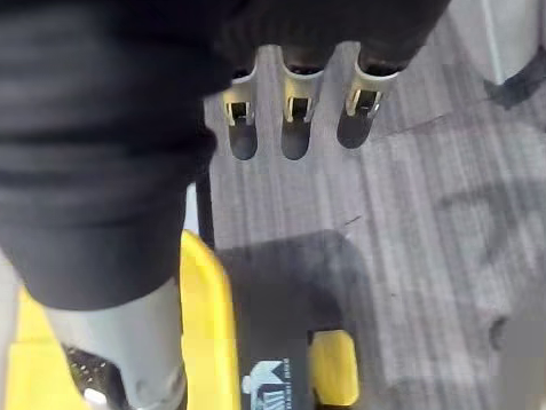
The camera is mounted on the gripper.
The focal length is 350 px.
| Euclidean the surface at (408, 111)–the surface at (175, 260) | 69.5 centimetres |
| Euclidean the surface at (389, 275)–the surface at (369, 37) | 57.4 centimetres |
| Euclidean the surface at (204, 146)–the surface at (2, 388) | 52.0 centimetres |
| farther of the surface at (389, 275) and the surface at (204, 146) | the surface at (389, 275) |
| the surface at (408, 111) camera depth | 68.0 centimetres |
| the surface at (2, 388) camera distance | 38.6 centimetres |
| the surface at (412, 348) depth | 55.6 centimetres |
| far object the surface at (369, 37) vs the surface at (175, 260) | the surface at (369, 37) |
